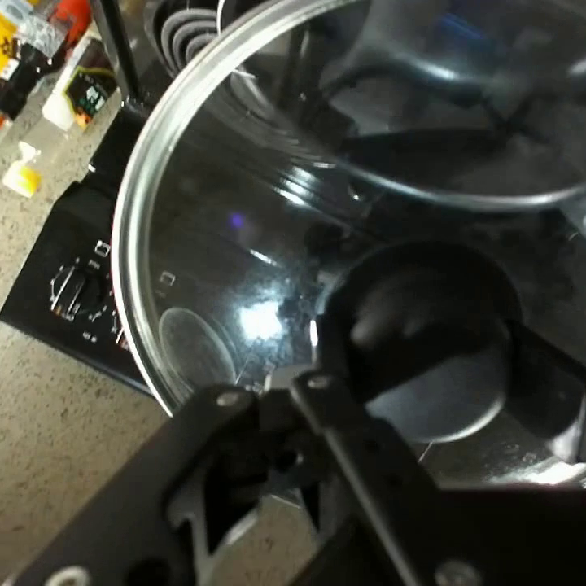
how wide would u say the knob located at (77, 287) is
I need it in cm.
5.4 centimetres
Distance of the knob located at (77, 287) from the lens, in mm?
642 millimetres
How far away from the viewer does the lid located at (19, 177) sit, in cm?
68.5 centimetres
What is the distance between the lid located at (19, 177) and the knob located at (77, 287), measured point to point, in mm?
158 millimetres
